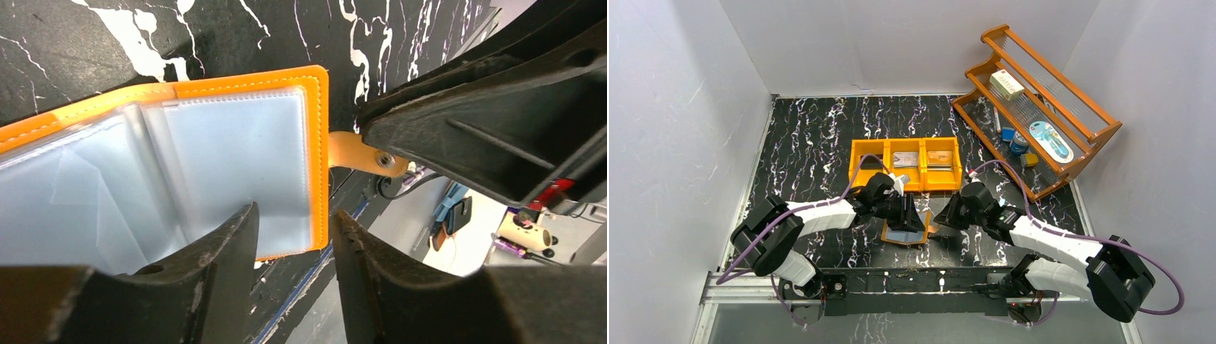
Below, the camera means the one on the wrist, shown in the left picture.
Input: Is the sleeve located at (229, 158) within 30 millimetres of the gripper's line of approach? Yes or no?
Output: No.
